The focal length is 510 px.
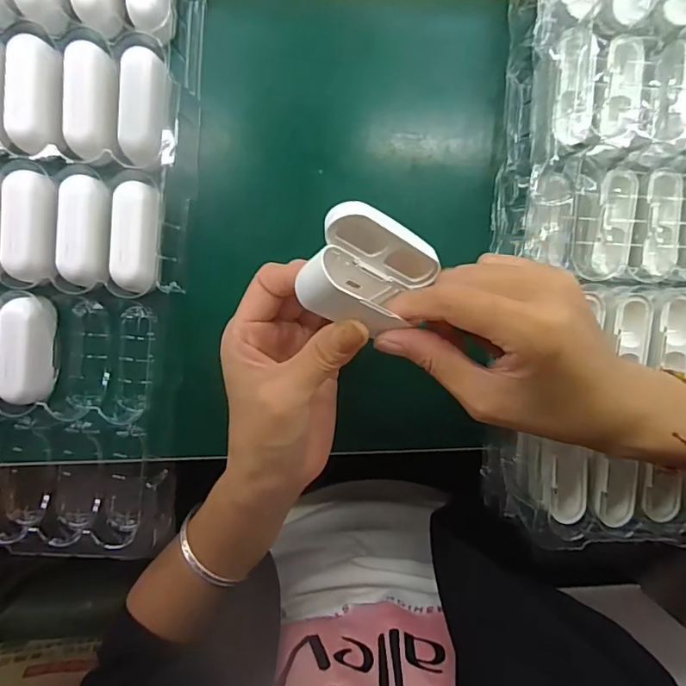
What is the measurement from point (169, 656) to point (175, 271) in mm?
245

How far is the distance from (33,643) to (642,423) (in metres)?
1.01

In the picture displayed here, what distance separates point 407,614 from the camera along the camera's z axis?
0.31 m

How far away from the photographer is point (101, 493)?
32.5cm

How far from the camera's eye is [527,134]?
31.3 centimetres

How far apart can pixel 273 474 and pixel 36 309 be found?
171 millimetres

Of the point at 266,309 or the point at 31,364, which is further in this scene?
the point at 31,364

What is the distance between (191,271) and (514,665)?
27.9 cm

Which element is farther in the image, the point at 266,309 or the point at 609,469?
the point at 609,469

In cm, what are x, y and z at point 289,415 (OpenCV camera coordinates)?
(-2.7, 3.6, 25.1)

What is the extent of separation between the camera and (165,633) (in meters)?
0.34

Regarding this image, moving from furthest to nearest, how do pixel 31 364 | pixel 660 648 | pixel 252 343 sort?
pixel 660 648 → pixel 31 364 → pixel 252 343

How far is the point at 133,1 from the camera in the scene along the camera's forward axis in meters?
0.28

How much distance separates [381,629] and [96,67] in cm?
36.2

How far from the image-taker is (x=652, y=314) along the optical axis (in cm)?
30.0

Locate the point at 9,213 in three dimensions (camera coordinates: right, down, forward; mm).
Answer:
(-190, -74, 290)

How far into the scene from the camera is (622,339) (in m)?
0.30

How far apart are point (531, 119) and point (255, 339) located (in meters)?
0.21

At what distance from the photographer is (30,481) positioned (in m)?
0.32

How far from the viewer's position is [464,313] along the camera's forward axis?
21.7cm

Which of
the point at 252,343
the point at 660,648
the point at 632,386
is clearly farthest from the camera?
the point at 660,648

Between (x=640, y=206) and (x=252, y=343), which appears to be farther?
(x=640, y=206)

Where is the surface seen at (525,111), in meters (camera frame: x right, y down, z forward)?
(0.112, -0.142, 0.314)
